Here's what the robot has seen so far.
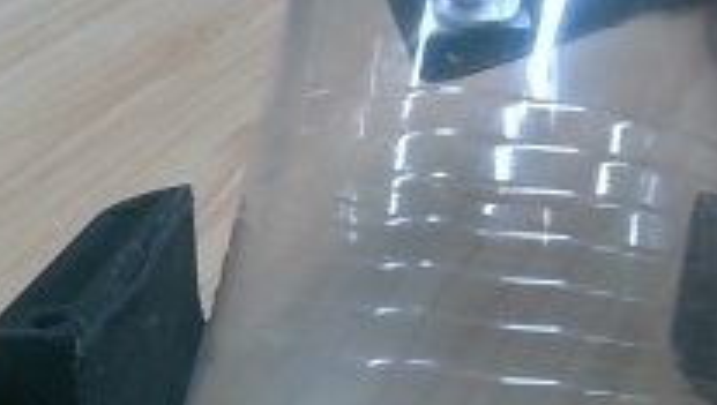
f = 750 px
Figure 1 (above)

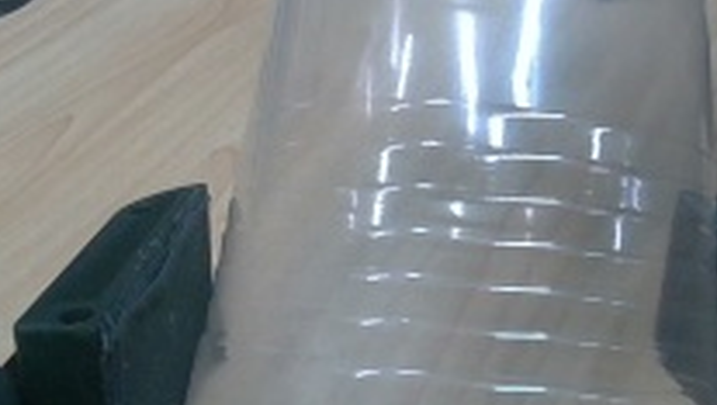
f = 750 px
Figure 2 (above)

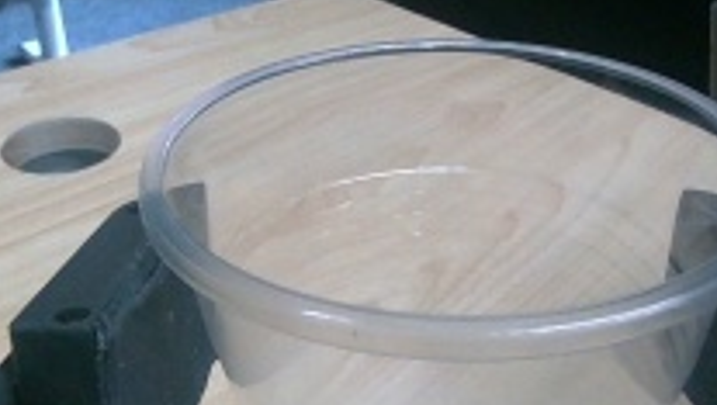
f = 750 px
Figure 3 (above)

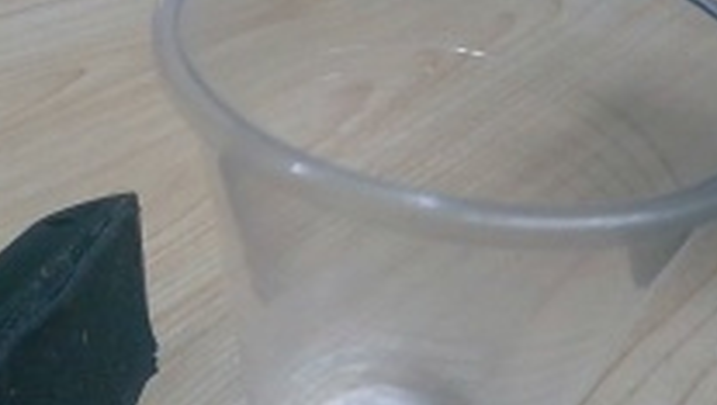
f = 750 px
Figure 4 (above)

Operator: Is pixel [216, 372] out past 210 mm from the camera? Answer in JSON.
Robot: {"value": false}
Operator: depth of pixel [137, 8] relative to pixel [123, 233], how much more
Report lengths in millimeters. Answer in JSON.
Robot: {"value_mm": 187}
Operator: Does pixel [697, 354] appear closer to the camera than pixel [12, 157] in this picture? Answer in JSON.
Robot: {"value": true}
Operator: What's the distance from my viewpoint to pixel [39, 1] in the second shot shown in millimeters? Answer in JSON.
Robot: {"value_mm": 336}
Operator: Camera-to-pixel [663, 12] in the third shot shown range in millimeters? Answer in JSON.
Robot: {"value_mm": 1121}
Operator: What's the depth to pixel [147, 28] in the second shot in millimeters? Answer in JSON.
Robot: {"value_mm": 316}
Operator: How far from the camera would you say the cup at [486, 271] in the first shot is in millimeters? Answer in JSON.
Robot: {"value_mm": 72}
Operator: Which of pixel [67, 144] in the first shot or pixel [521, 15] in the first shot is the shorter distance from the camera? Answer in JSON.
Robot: {"value": "pixel [521, 15] in the first shot"}
